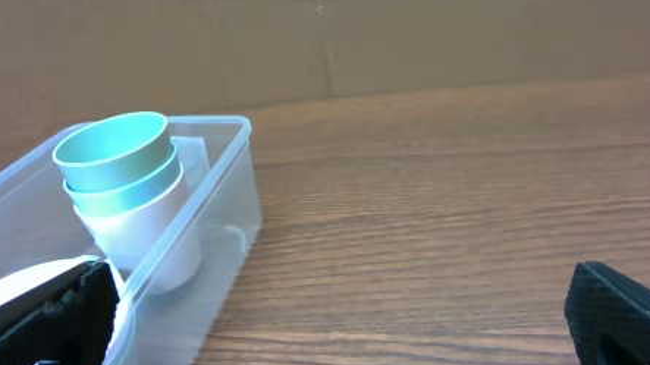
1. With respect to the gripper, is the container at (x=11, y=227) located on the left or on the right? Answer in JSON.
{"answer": "left"}
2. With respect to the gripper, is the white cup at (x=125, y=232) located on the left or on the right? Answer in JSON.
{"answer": "left"}
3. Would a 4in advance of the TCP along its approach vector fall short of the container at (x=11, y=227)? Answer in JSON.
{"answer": true}
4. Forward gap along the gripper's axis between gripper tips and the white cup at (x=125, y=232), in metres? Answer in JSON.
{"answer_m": 0.182}
